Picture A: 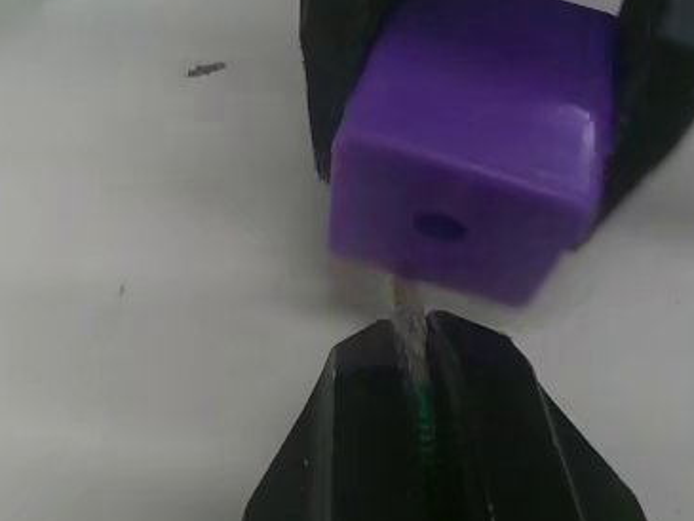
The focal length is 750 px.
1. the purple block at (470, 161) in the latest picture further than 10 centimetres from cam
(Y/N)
N
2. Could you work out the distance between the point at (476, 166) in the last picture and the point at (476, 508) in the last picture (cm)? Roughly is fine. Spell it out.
Three centimetres
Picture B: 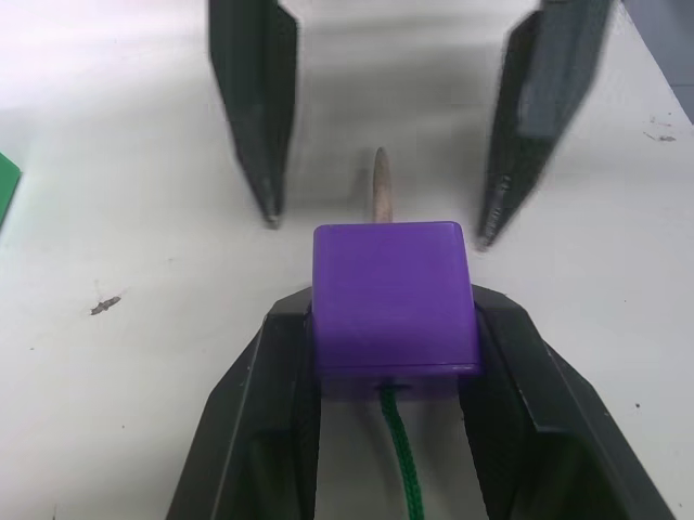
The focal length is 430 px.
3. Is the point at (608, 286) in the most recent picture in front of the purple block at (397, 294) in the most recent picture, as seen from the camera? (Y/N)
N
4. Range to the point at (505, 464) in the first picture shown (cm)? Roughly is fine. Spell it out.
Seven centimetres
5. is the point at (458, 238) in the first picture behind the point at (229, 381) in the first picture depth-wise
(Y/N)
N
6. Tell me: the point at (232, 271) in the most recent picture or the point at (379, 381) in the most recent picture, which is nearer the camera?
The point at (379, 381) in the most recent picture
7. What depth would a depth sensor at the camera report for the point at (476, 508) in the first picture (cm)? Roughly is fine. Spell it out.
Six centimetres
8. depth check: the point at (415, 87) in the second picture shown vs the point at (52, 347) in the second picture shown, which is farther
The point at (415, 87) in the second picture shown
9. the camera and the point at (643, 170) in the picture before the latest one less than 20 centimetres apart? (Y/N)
Y
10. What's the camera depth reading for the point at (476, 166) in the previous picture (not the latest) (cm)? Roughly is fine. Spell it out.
Eight centimetres
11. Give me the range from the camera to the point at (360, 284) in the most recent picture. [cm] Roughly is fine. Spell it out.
Eight centimetres
